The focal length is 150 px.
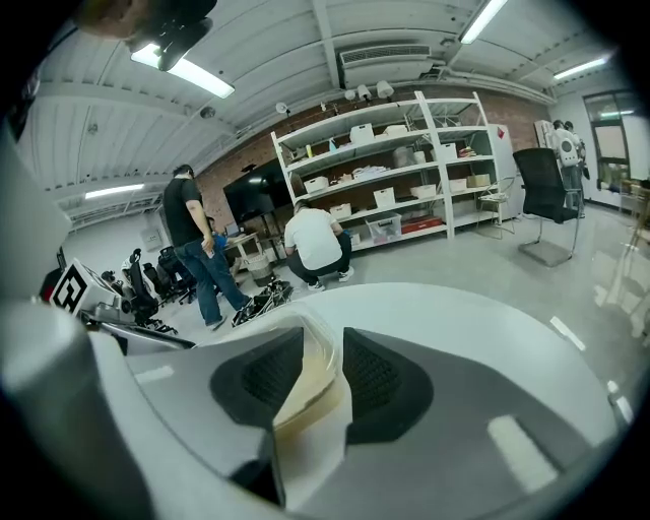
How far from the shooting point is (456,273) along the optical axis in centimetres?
122.2

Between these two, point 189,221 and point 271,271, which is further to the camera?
point 271,271

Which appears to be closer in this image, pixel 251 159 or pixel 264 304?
pixel 264 304

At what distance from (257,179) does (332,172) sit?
1.27 meters

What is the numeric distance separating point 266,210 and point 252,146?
57.88 inches

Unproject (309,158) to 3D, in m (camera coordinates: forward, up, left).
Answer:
(1.896, 1.277, 0.208)

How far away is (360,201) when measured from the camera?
2.54 metres

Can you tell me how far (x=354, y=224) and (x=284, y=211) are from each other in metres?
1.33

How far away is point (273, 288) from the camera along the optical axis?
1.79 m

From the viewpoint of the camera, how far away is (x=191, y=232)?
51.88 inches

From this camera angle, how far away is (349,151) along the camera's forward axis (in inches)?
75.32

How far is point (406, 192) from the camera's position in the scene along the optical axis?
2.34 m

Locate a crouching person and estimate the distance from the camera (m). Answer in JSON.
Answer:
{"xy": [314, 239], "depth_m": 1.441}

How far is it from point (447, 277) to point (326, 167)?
2391mm

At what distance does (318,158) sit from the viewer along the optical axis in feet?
6.18

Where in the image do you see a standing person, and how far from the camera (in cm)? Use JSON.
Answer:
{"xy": [192, 235], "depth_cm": 133.2}

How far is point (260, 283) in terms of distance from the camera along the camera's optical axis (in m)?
2.28

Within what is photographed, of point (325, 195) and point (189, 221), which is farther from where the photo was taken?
point (325, 195)

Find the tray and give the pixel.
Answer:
(310, 381)

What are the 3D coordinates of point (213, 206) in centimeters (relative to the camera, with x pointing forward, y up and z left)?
(311.5, 110.1, 262.6)
